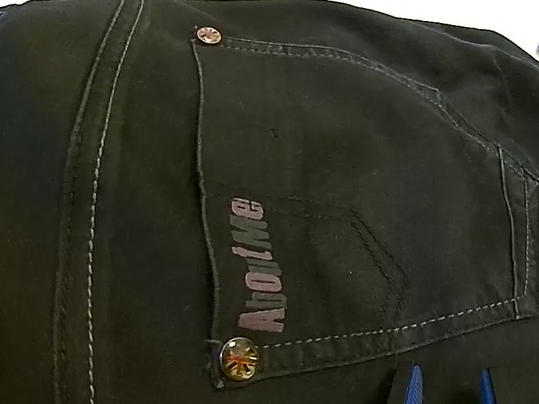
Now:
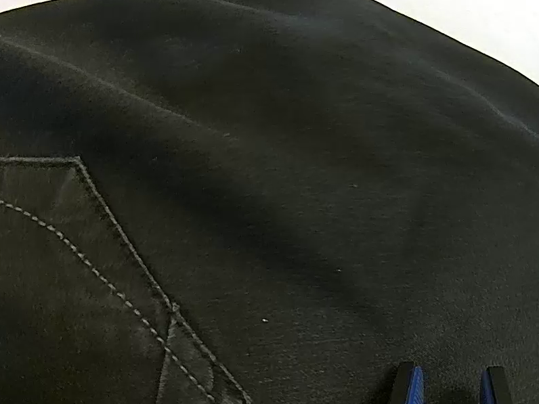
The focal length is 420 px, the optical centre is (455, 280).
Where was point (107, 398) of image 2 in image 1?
on the gripper
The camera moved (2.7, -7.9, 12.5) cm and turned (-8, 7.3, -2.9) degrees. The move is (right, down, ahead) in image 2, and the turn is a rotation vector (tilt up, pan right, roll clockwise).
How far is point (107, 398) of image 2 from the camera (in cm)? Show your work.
In image 1: it moves with the camera, so can't triangulate
Depth by eye: about 6.6 cm
